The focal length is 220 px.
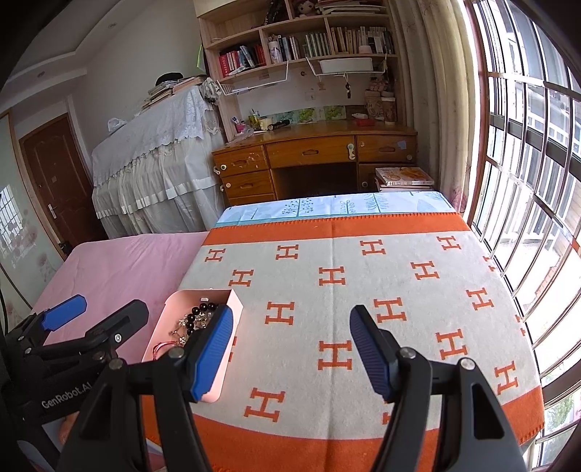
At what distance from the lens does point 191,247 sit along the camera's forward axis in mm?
772

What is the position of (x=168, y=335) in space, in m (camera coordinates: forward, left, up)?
(0.327, 0.215, -0.149)

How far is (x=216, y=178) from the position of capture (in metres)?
1.378

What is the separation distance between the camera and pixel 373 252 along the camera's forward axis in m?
0.409

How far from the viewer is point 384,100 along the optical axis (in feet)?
3.263

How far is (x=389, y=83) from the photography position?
1.045 m

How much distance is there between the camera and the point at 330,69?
0.939 meters

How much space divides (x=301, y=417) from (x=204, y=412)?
13.5 centimetres

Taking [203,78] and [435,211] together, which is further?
[203,78]

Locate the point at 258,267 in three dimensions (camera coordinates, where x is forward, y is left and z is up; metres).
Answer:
(0.439, 0.066, -0.034)

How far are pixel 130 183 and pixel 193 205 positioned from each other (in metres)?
0.610

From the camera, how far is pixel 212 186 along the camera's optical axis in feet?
4.539

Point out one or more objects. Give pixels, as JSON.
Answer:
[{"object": "tray", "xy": [232, 304]}]

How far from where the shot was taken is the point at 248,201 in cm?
139.3

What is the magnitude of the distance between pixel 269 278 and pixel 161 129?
1.455 metres

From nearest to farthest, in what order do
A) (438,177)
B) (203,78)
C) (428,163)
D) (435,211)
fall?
1. (435,211)
2. (438,177)
3. (428,163)
4. (203,78)

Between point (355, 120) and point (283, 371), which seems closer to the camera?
point (283, 371)

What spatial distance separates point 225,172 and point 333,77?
101.9 cm
